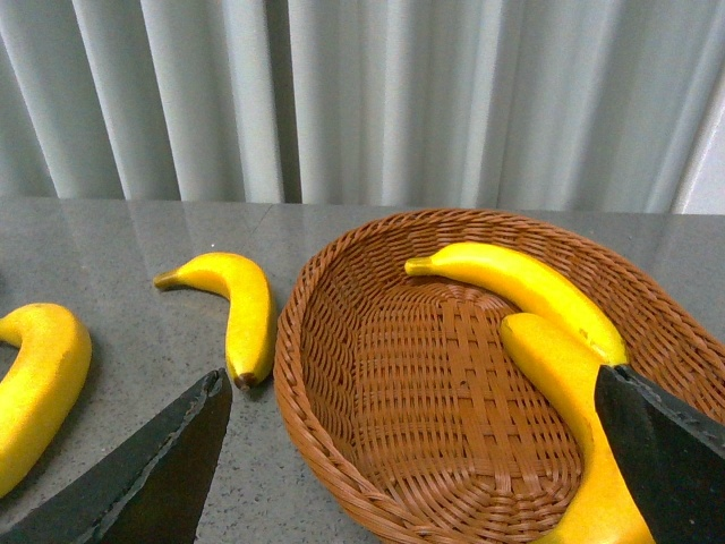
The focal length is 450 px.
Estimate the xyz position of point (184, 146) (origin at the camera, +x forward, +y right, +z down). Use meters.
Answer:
(0.615, -0.246, -0.179)

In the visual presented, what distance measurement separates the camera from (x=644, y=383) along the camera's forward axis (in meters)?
0.09

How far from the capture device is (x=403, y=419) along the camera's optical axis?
28.3 cm

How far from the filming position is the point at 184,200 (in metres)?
0.65

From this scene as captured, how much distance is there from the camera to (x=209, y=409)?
88 millimetres

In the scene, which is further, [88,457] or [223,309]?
[223,309]

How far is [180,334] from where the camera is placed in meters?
0.37

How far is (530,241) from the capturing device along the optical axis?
0.41 m

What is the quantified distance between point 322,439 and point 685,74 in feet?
2.05

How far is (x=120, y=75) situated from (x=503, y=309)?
0.55m

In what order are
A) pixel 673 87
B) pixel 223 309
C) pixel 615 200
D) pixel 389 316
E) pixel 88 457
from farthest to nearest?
pixel 615 200 > pixel 673 87 > pixel 223 309 > pixel 389 316 > pixel 88 457

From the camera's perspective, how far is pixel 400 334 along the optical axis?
357mm

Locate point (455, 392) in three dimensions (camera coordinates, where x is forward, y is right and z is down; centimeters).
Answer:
(30.4, 6.2, 7.8)

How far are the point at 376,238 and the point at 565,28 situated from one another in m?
0.38

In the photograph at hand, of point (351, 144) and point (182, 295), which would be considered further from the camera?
point (351, 144)

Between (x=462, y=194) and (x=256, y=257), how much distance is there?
31.9cm

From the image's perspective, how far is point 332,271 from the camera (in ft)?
1.15

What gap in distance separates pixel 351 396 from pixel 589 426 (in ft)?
0.46

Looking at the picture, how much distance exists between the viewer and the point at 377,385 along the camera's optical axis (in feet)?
1.01

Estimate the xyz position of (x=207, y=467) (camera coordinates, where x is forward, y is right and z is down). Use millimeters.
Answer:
(89, -31, 38)

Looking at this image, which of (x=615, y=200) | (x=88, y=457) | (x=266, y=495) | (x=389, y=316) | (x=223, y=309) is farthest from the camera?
(x=615, y=200)

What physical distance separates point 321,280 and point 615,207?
50.8cm

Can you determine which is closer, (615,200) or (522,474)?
(522,474)
